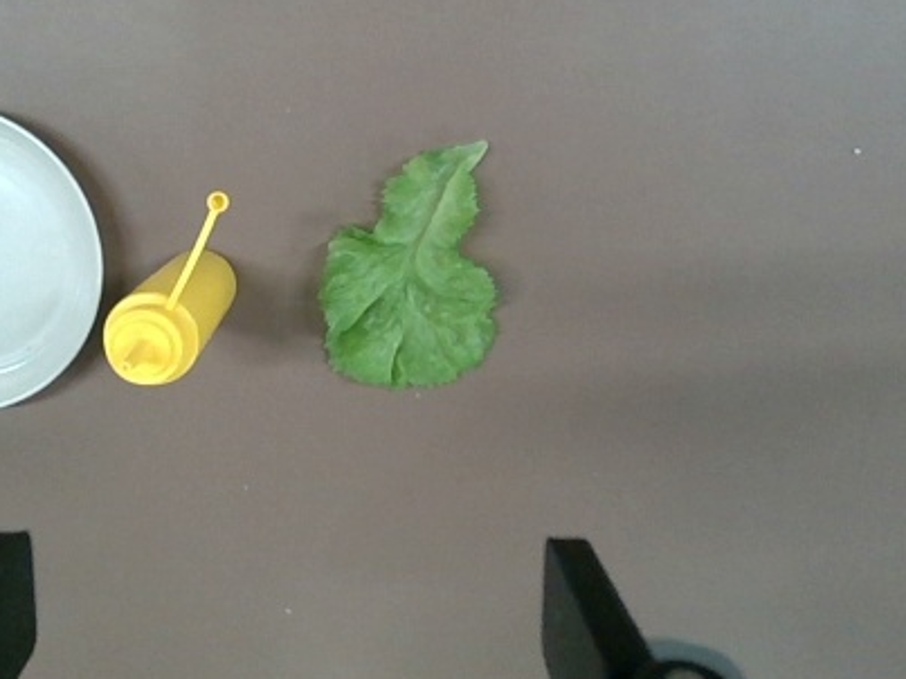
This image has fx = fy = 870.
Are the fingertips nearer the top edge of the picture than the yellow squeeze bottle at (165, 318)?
No.

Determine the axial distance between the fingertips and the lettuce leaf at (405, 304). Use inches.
15.3 in.

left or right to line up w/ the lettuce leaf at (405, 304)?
Right.

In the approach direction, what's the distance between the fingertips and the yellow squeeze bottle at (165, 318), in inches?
9.9 in.

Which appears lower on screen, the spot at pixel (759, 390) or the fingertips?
The fingertips.

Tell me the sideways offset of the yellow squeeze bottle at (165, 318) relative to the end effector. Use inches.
Left: 3.0 in.

